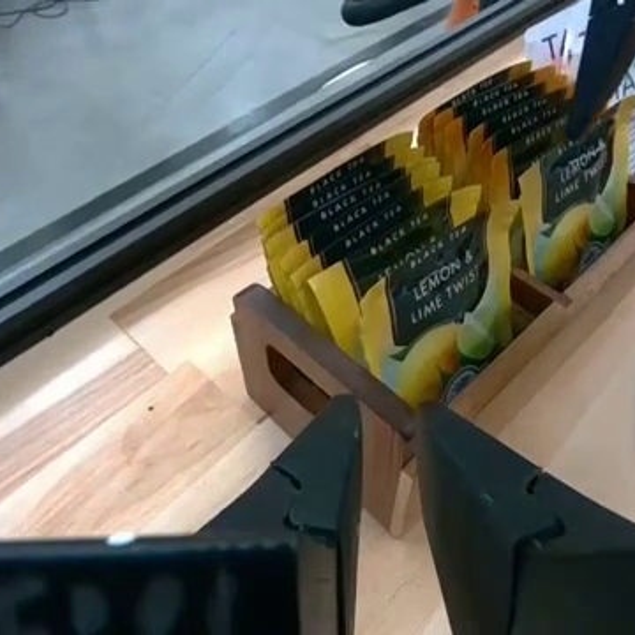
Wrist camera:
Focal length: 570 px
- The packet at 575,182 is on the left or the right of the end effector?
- right
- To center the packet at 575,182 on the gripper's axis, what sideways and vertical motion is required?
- right 71 mm / up 33 mm
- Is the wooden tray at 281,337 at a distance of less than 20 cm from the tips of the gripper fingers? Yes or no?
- yes
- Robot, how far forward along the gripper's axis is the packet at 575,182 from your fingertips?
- 109 mm
